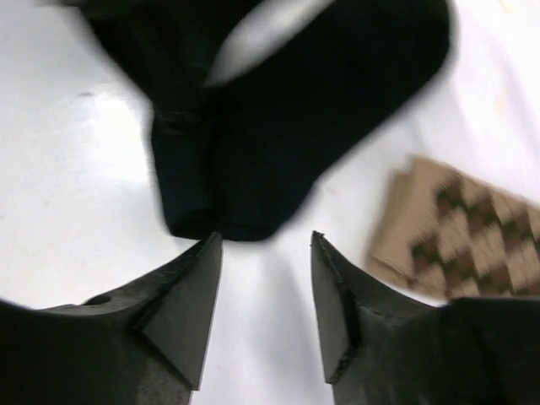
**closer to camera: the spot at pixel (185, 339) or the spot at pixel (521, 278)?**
The spot at pixel (185, 339).

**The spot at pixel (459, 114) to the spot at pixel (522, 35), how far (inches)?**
About 3.0 in apart.

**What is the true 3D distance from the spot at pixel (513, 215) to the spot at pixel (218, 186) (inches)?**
Estimated: 7.9 in.

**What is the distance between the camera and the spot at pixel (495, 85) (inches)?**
About 9.2 in.

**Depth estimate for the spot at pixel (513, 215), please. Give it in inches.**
It's roughly 8.8 in from the lens.

